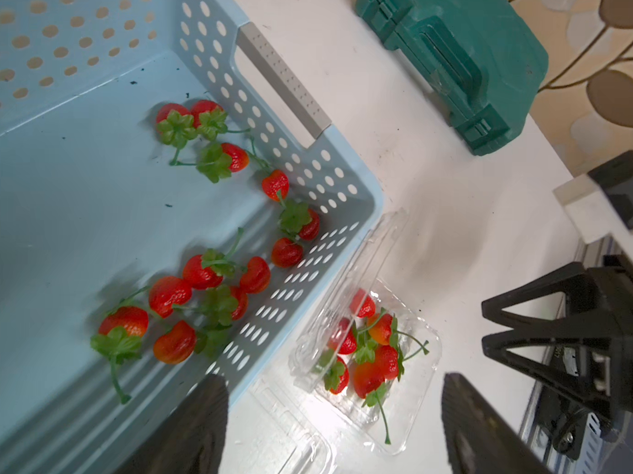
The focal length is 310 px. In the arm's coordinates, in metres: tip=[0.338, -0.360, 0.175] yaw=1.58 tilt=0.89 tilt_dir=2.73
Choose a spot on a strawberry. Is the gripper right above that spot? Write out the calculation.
Strawberry: at (174, 347)
Going straight down, the gripper lands at: (272, 362)
Offset right in the image ≈ -0.046 m
Offset up in the image ≈ 0.004 m
Image right, in the arm's axes = (cos(yaw), sin(yaw)) = (cos(1.58), sin(1.58)) = (-0.009, 1.000)
Image up, in the arm's axes = (-sin(yaw), cos(yaw)) = (-1.000, -0.009)
Move = offset right * image right + offset up * image up = -0.046 * (-0.009, 1.000) + 0.004 * (-1.000, -0.009) = (-0.004, -0.046) m
New position = tip + move = (0.338, -0.360) + (-0.004, -0.046) = (0.334, -0.406) m
Distance to move = sqrt((-0.004)^2 + (-0.046)^2) = 0.046 m
Lined up (within 0.02 m)? 0.046 >= 0.02, so no
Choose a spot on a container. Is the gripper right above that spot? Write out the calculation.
Container: at (323, 332)
Going straight down, the gripper lands at: (272, 362)
Offset right in the image ≈ 0.066 m
Offset up in the image ≈ 0.010 m
Image right, in the arm's axes = (cos(yaw), sin(yaw)) = (cos(1.58), sin(1.58)) = (-0.009, 1.000)
Image up, in the arm's axes = (-sin(yaw), cos(yaw)) = (-1.000, -0.009)
Move = offset right * image right + offset up * image up = 0.066 * (-0.009, 1.000) + 0.010 * (-1.000, -0.009) = (-0.011, 0.066) m
New position = tip + move = (0.338, -0.360) + (-0.011, 0.066) = (0.327, -0.294) m
Distance to move = sqrt((-0.011)^2 + 0.066^2) = 0.067 m
Lined up (within 0.02 m)? 0.067 >= 0.02, so no
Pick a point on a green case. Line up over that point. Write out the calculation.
Green case: at (432, 5)
Going straight down, the gripper lands at: (272, 362)
Offset right in the image ≈ 0.159 m
Offset up in the image ≈ 0.322 m
Image right, in the arm's axes = (cos(yaw), sin(yaw)) = (cos(1.58), sin(1.58)) = (-0.009, 1.000)
Image up, in the arm's axes = (-sin(yaw), cos(yaw)) = (-1.000, -0.009)
Move = offset right * image right + offset up * image up = 0.159 * (-0.009, 1.000) + 0.322 * (-1.000, -0.009) = (-0.323, 0.156) m
New position = tip + move = (0.338, -0.360) + (-0.323, 0.156) = (0.015, -0.204) m
Distance to move = sqrt((-0.323)^2 + 0.156^2) = 0.359 m
Lined up before the move (within 0.02 m)? 0.359 >= 0.02, so no
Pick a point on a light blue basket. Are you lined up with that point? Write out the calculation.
Light blue basket: at (49, 210)
Going straight down, the gripper lands at: (272, 362)
Offset right in the image ≈ -0.127 m
Offset up in the image ≈ 0.082 m
Image right, in the arm's axes = (cos(yaw), sin(yaw)) = (cos(1.58), sin(1.58)) = (-0.009, 1.000)
Image up, in the arm's axes = (-sin(yaw), cos(yaw)) = (-1.000, -0.009)
Move = offset right * image right + offset up * image up = -0.127 * (-0.009, 1.000) + 0.082 * (-1.000, -0.009) = (-0.081, -0.128) m
New position = tip + move = (0.338, -0.360) + (-0.081, -0.128) = (0.257, -0.488) m
Distance to move = sqrt((-0.081)^2 + (-0.128)^2) = 0.151 m
Lined up (within 0.02 m)? 0.151 >= 0.02, so no
